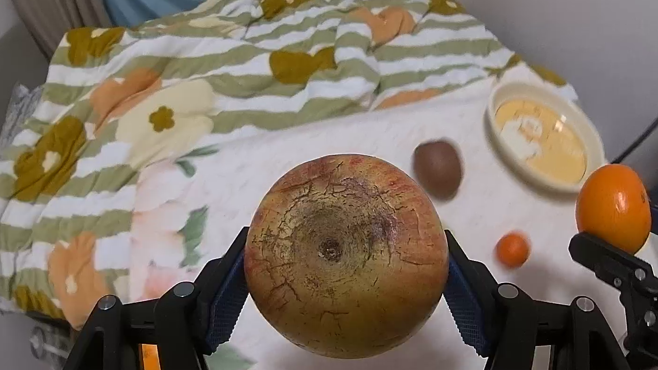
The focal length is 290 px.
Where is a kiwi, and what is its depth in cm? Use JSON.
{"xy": [436, 163], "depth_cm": 27.8}
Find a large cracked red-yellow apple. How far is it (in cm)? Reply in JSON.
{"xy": [348, 250], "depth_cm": 7.6}
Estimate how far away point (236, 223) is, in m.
0.274
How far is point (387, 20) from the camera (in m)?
0.860
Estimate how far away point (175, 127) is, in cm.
58.6
